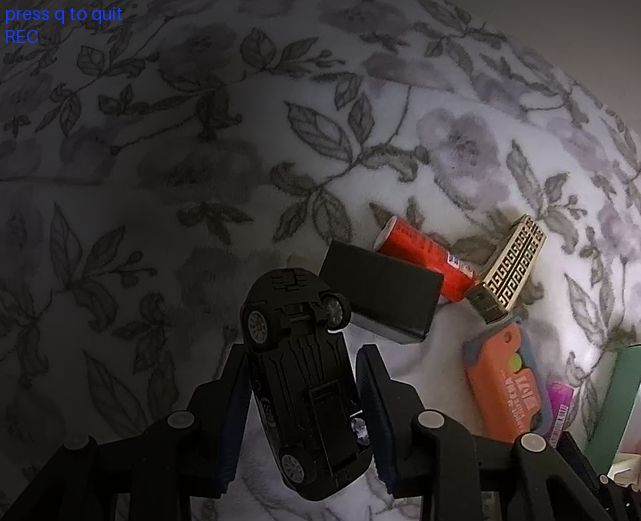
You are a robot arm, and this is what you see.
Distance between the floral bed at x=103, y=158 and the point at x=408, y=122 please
About 19.8 cm
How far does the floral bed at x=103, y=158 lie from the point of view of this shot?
About 18.9 cm
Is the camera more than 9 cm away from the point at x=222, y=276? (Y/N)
Y
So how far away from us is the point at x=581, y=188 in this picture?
About 21.3 cm
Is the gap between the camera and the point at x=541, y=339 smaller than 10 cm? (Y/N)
N
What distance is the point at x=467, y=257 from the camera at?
About 19.0 cm
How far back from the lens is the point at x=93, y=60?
About 21.4 cm
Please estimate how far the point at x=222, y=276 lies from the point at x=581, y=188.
About 26.3 cm
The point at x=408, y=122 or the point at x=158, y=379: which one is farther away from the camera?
The point at x=408, y=122
